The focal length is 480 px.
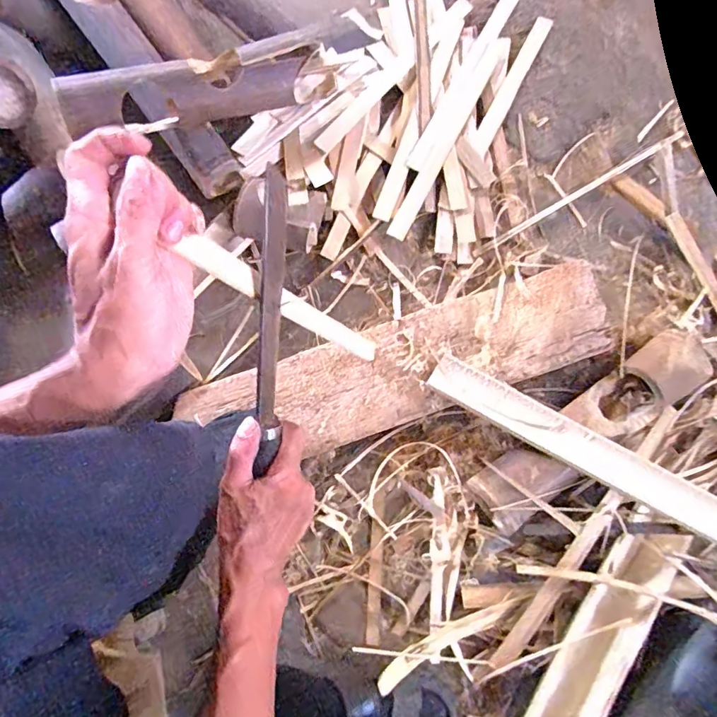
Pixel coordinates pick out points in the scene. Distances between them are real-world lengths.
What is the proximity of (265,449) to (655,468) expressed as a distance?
40.9 cm

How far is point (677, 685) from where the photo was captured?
1.607 feet

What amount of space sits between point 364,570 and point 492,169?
54.0 cm

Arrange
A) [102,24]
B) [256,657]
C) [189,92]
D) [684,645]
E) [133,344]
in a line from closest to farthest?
[133,344] < [256,657] < [684,645] < [189,92] < [102,24]

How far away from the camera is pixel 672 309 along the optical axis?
0.598 meters

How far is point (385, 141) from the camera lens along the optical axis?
2.165ft

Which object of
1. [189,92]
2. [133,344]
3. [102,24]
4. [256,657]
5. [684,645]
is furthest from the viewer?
[102,24]

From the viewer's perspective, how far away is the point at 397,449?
56.5 centimetres

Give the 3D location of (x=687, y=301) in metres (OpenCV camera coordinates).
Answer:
(0.405, -0.070, 0.590)

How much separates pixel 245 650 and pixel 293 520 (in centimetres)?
9.6

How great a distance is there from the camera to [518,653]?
1.718 ft

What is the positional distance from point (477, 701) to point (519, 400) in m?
0.339

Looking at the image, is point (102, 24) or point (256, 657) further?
point (102, 24)

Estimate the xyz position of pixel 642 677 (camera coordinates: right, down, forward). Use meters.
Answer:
(0.297, 0.334, 0.502)

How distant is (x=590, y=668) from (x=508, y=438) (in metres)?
0.256

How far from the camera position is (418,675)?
0.518 metres

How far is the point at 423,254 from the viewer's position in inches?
24.92

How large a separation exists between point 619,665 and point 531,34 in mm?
812

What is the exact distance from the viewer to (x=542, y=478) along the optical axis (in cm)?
52.2

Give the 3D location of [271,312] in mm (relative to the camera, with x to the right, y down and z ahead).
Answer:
(-69, -36, 382)

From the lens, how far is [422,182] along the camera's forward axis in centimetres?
63.2

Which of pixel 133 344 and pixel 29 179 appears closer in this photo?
pixel 133 344

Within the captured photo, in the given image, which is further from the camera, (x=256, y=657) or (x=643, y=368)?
(x=643, y=368)
